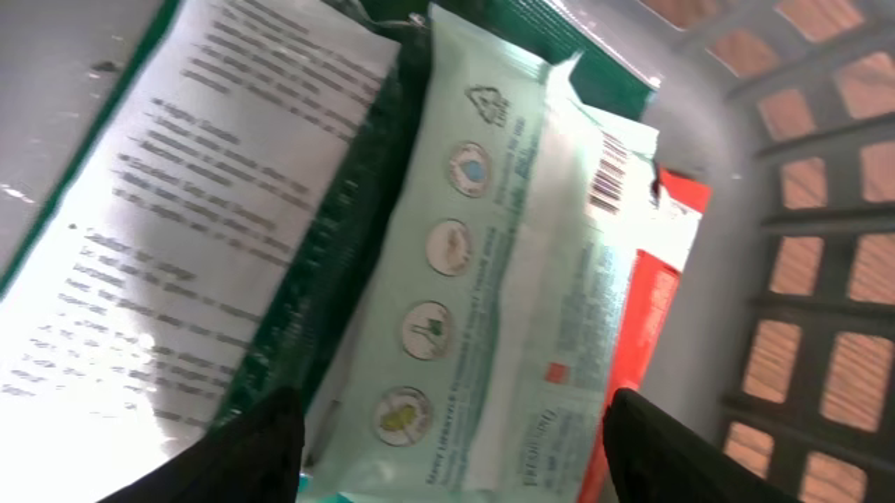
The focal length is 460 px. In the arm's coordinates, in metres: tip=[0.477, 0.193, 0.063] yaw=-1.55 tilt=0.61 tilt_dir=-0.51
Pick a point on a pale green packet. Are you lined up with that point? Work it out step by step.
Pale green packet: at (396, 453)
Where the gripper would land if lowered vertically: (429, 398)
Error right in the image ≈ -0.007 m
Error up in the image ≈ -0.012 m
Image right, in the arm's axes = (cos(yaw), sin(yaw)) = (cos(-1.55), sin(-1.55)) = (0.021, -1.000)
Image up, in the arm's axes = (-sin(yaw), cos(yaw)) = (1.000, 0.021)
Move = error right · image right + error up · image up = -0.007 · (0.021, -1.000) + (-0.012) · (1.000, 0.021) = (-0.012, 0.007) m
New position = tip + move = (0.477, 0.193) + (-0.012, 0.007) = (0.465, 0.200) m
Distance to move = √((-0.012)² + 0.007²) = 0.014 m
Lined up (within 0.02 m)? 0.014 < 0.02, so yes
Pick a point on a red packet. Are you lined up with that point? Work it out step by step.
Red packet: at (685, 194)
Where the gripper would land if lowered vertically: (429, 398)
Error right in the image ≈ 0.097 m
Error up in the image ≈ 0.058 m
Image right, in the arm's axes = (cos(yaw), sin(yaw)) = (cos(-1.55), sin(-1.55)) = (0.021, -1.000)
Image up, in the arm's axes = (-sin(yaw), cos(yaw)) = (1.000, 0.021)
Move = error right · image right + error up · image up = 0.097 · (0.021, -1.000) + 0.058 · (1.000, 0.021) = (0.060, -0.096) m
New position = tip + move = (0.477, 0.193) + (0.060, -0.096) = (0.537, 0.097) m
Distance to move = √(0.060² + (-0.096)²) = 0.113 m
Lined up (within 0.02 m)? 0.113 ≥ 0.02, so no
